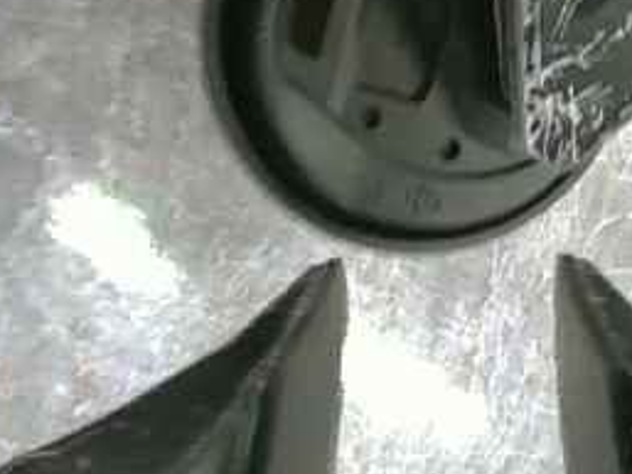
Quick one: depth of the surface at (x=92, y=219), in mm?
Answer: Around 285 millimetres.
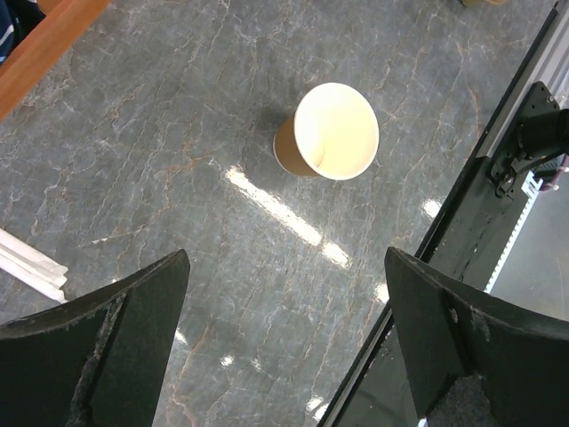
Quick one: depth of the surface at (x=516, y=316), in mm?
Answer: Around 78 millimetres.
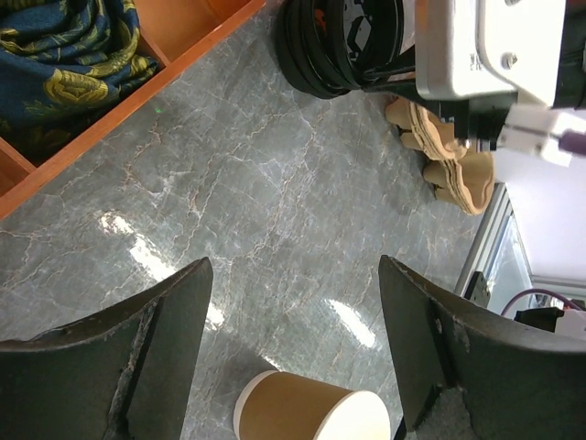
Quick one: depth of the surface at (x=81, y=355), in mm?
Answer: Around 60 millimetres.
